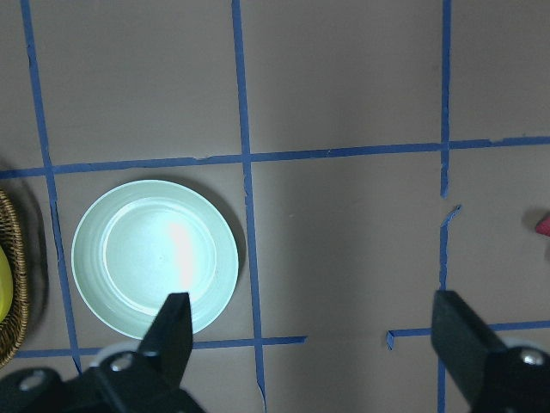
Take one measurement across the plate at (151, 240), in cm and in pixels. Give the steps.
True span ~ 19.6 cm
Edge pixels: (72, 267), (236, 249)
Span in pixels = sqrt((236 - 72)**2 + (267 - 249)**2) = 165 px
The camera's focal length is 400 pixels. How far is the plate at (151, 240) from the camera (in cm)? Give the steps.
Depth = focal length * true span / span in pixels = 400 * 19.6 / 165 = 47.5 cm
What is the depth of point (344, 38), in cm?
46.0
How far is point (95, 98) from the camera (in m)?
0.469
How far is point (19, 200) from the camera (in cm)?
48.9
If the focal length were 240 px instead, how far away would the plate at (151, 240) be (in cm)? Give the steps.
Depth = focal length * true span / span in pixels = 240 * 19.6 / 165 = 28.5 cm
